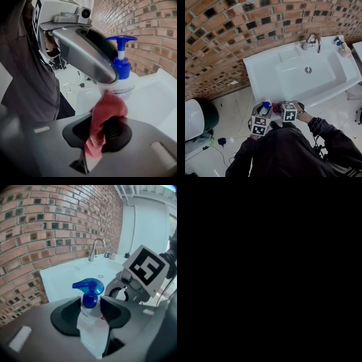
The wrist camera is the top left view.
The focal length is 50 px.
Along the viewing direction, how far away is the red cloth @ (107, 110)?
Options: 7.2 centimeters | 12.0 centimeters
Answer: 7.2 centimeters
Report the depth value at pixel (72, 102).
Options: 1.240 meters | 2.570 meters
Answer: 1.240 meters
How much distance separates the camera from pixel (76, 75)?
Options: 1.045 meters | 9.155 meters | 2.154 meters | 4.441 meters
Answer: 2.154 meters
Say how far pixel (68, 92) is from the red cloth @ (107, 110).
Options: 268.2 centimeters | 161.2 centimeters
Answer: 161.2 centimeters
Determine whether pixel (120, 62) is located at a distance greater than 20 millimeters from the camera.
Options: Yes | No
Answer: Yes
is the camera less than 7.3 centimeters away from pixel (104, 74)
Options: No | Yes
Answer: Yes
